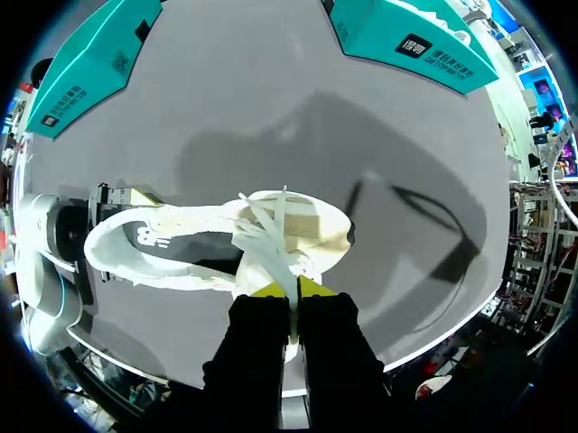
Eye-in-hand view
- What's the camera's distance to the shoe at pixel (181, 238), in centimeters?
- Around 18.8 centimeters.
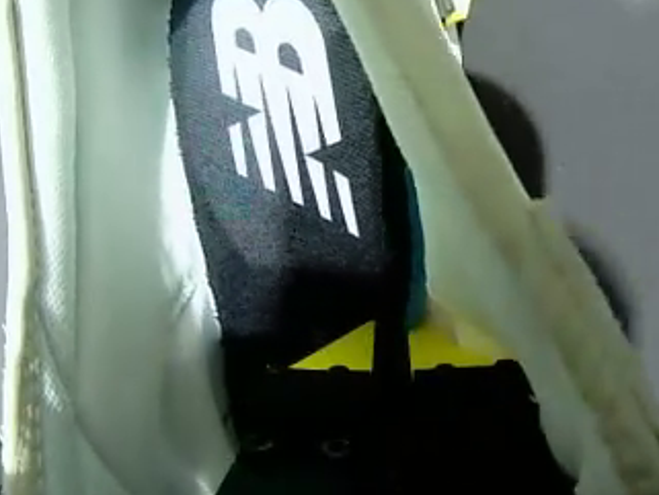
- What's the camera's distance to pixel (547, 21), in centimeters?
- Around 10.4 centimeters.
